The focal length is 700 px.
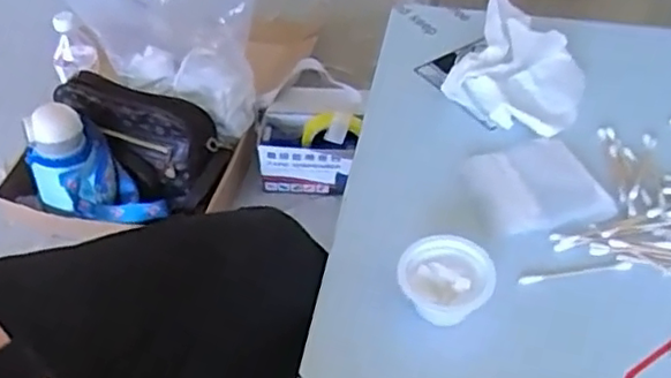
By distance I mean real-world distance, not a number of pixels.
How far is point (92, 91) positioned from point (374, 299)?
713mm

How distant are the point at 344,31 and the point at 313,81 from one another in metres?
0.268

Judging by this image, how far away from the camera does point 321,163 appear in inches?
41.41

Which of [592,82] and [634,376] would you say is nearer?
[634,376]

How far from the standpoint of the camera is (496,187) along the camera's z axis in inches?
18.81

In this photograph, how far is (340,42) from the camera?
4.547 feet

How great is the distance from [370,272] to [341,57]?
93.4cm

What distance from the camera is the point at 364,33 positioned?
1.378m

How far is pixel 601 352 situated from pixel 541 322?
36 mm

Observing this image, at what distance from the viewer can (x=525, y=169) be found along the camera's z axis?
1.598 feet

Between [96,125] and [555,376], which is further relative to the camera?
[96,125]

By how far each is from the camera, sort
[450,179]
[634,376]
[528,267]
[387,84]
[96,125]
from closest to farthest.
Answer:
[634,376] < [528,267] < [450,179] < [387,84] < [96,125]

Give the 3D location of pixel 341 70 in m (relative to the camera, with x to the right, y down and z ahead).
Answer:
(0.012, -0.220, 1.306)

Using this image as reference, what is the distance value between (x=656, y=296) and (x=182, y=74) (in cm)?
77.9

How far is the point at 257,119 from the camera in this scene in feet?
3.582

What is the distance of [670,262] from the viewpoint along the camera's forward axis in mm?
431

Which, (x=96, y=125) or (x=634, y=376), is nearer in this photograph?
(x=634, y=376)

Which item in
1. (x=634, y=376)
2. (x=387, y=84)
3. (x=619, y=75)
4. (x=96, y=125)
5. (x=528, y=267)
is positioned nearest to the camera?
(x=634, y=376)

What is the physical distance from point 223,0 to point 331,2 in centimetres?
57.4

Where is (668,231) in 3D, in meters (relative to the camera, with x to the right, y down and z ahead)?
(0.211, 0.027, 0.444)

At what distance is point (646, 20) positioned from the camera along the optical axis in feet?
2.038

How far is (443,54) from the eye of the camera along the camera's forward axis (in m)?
0.592

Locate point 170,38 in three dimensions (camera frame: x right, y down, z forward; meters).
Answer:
(-0.250, -0.227, 1.056)
